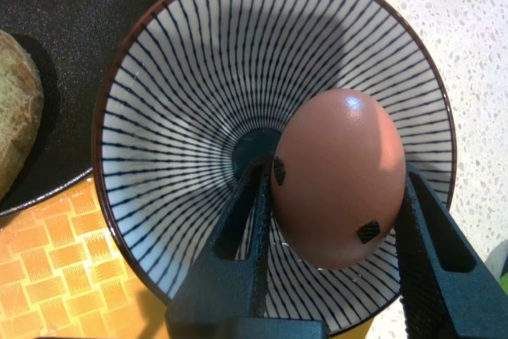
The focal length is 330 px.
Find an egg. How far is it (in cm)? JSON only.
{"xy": [339, 160], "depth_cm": 8.9}
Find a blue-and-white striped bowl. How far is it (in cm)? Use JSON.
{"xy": [224, 61], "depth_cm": 11.3}
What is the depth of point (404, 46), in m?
0.116
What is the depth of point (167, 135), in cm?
10.6
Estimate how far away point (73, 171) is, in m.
0.116
